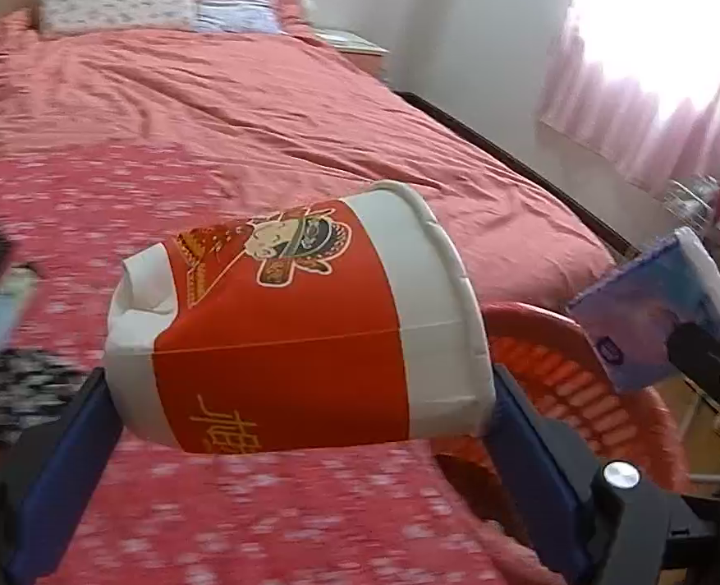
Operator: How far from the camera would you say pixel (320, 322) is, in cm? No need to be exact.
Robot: 10 cm
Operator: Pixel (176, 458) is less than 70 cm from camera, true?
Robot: yes
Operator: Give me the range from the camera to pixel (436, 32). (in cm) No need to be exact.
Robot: 294 cm
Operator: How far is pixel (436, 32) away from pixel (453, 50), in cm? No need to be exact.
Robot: 19 cm
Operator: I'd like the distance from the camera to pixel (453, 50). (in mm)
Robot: 2887 mm
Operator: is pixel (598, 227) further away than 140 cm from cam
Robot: yes
